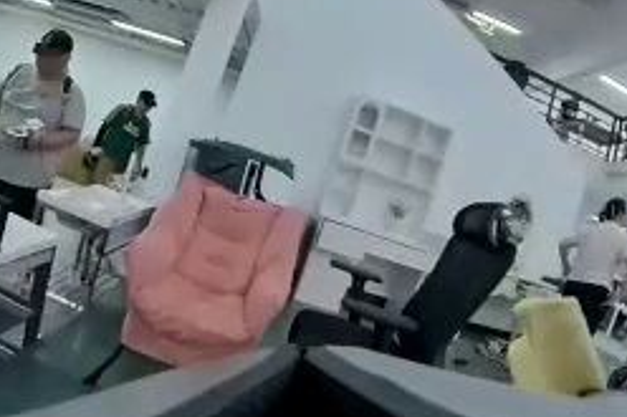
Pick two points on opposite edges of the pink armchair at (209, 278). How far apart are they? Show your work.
Actual size ≈ 59.8 cm
Opposite edges: (126, 249), (283, 305)
Apparent size = √((283 - 126)² + (305 - 249)²) = 167 px
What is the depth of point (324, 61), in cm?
357.5
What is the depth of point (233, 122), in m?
3.533
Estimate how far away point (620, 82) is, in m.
7.700
